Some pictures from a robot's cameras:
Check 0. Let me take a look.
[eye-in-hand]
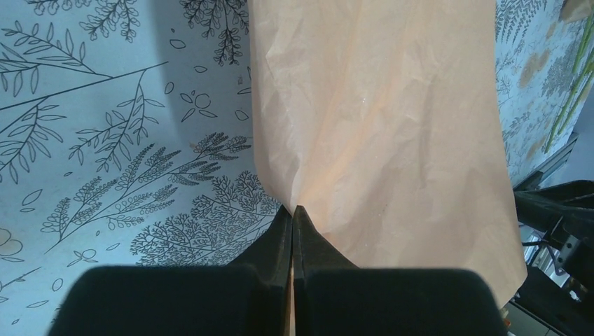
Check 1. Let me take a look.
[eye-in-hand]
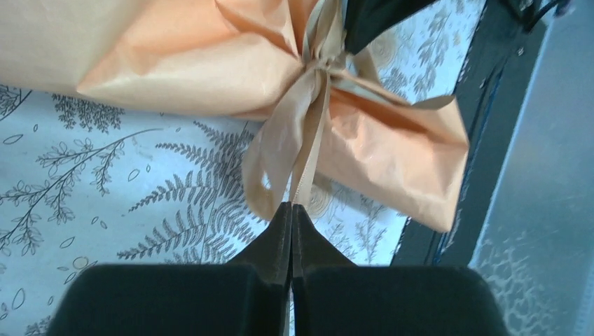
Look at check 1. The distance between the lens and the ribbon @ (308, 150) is 160 mm.
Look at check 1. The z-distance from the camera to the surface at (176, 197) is 198 mm.
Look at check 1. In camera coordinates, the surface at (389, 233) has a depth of 289 mm.
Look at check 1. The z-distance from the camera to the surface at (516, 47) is 366 mm.
